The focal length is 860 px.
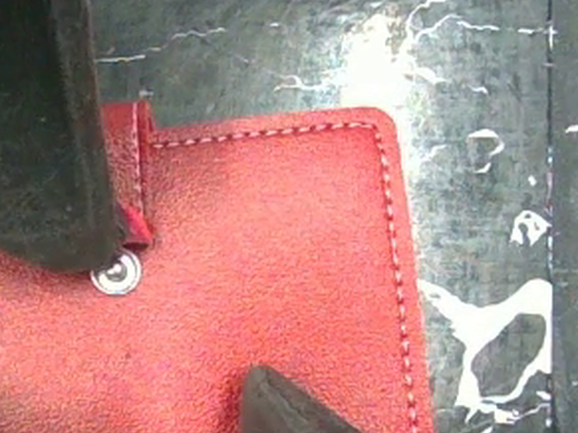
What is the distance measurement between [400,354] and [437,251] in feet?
0.078

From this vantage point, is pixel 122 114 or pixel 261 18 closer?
pixel 122 114

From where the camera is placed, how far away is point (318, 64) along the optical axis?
0.178 metres

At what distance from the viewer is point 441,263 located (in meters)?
0.175

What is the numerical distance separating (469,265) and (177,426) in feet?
0.211

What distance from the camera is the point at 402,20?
7.15 inches

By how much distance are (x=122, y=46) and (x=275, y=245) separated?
0.170 ft

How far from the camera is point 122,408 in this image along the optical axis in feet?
0.498

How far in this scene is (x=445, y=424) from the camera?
17.0 cm

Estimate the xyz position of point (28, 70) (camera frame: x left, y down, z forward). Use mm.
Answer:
(33, -19, 105)

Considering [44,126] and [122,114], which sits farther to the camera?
[122,114]

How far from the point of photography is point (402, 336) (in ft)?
0.532

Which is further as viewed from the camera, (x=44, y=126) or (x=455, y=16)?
(x=455, y=16)

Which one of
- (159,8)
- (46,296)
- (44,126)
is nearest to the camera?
(44,126)

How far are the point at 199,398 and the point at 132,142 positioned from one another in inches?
1.89

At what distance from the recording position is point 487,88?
181 millimetres

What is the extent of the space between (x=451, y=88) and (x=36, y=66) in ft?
0.320

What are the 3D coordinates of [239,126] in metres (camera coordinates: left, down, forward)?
(0.010, -0.017, 0.165)

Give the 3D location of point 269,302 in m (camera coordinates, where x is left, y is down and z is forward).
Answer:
(0.004, 0.016, 0.159)

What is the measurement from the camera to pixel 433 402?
0.170 m

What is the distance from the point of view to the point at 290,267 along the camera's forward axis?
16.1cm

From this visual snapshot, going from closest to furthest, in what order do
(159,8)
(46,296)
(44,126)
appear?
(44,126), (46,296), (159,8)

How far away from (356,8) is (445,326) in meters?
0.065
